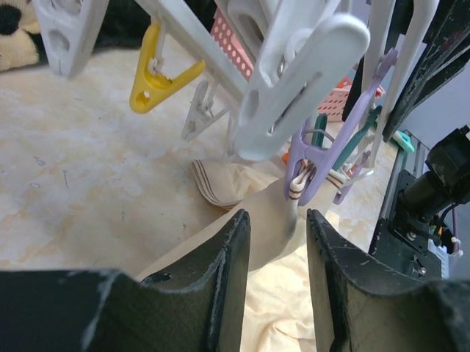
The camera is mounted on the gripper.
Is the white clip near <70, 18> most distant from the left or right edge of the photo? Right
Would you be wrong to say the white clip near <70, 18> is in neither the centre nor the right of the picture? No
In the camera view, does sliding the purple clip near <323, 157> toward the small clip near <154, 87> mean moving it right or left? Left
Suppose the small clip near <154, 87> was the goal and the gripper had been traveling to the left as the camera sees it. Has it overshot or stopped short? Stopped short
